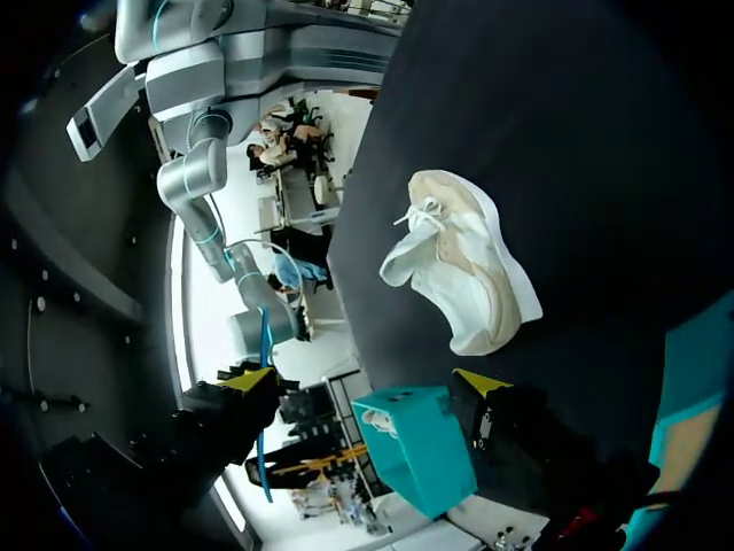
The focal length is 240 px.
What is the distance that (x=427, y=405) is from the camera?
0.43m

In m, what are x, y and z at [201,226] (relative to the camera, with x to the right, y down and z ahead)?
(-0.414, -0.139, 0.502)

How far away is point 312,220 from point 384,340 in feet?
9.01

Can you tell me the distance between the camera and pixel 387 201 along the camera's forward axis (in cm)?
55.3

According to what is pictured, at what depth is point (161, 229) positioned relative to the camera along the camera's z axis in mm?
2826

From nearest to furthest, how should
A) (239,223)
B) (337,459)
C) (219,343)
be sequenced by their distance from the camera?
(337,459) → (219,343) → (239,223)

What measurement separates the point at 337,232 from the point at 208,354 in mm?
2935

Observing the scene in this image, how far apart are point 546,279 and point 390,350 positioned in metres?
0.54

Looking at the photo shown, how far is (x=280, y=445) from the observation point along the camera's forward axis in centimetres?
241.5

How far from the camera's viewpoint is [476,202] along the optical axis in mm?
280

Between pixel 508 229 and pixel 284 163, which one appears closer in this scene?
pixel 508 229

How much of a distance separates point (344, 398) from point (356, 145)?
313.9cm

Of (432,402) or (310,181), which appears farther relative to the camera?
(310,181)

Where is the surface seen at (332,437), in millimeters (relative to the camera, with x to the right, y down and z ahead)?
(-349, 1659, 2177)

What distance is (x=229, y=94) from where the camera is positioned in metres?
0.47

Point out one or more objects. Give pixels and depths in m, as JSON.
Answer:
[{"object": "shoe", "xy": [465, 258], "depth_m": 0.247}]

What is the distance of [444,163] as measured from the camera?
352 mm

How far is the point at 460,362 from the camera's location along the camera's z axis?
41.2cm
